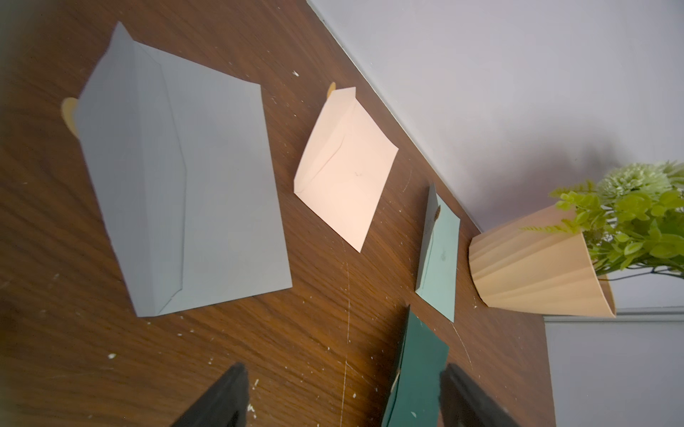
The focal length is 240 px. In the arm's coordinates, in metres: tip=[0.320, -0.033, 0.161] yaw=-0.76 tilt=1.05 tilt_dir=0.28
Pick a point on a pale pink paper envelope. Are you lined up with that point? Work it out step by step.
Pale pink paper envelope: at (347, 157)
Going straight down, the gripper lands at: (227, 350)
Gap right in the image ≈ 0.123 m
Gap up in the image ≈ 0.230 m
Image right, in the arm's axes = (cos(yaw), sin(yaw)) = (cos(-0.76), sin(-0.76)) = (0.725, -0.689)
Image up, in the arm's axes = (-sin(yaw), cos(yaw)) = (0.689, 0.725)
Move = gap right · image right + gap up · image up = 0.123 · (0.725, -0.689) + 0.230 · (0.689, 0.725) = (0.248, 0.082) m
New position = tip + move = (0.320, -0.033) + (0.248, 0.082) = (0.568, 0.049) m
Distance to move = √(0.248² + 0.082²) = 0.261 m
Lined up (within 0.02 m)? 0.261 ≥ 0.02, so no
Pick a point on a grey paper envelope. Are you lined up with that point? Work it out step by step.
Grey paper envelope: at (169, 119)
Going straight down, the gripper lands at: (227, 350)
Gap right in the image ≈ -0.078 m
Gap up in the image ≈ 0.177 m
Image right, in the arm's axes = (cos(yaw), sin(yaw)) = (cos(-0.76), sin(-0.76)) = (0.725, -0.689)
Image up, in the arm's axes = (-sin(yaw), cos(yaw)) = (0.689, 0.725)
Move = gap right · image right + gap up · image up = -0.078 · (0.725, -0.689) + 0.177 · (0.689, 0.725) = (0.065, 0.182) m
New position = tip + move = (0.320, -0.033) + (0.065, 0.182) = (0.385, 0.149) m
Distance to move = √(0.065² + 0.182²) = 0.193 m
Lined up (within 0.02 m)? 0.193 ≥ 0.02, so no
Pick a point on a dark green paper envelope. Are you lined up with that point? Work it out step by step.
Dark green paper envelope: at (412, 408)
Going straight down, the gripper lands at: (227, 350)
Gap right in the image ≈ 0.225 m
Gap up in the image ≈ -0.069 m
Image right, in the arm's axes = (cos(yaw), sin(yaw)) = (cos(-0.76), sin(-0.76)) = (0.725, -0.689)
Image up, in the arm's axes = (-sin(yaw), cos(yaw)) = (0.689, 0.725)
Move = gap right · image right + gap up · image up = 0.225 · (0.725, -0.689) + (-0.069) · (0.689, 0.725) = (0.116, -0.205) m
New position = tip + move = (0.320, -0.033) + (0.116, -0.205) = (0.436, -0.238) m
Distance to move = √(0.116² + (-0.205)²) = 0.236 m
Lined up (within 0.02 m)? 0.236 ≥ 0.02, so no
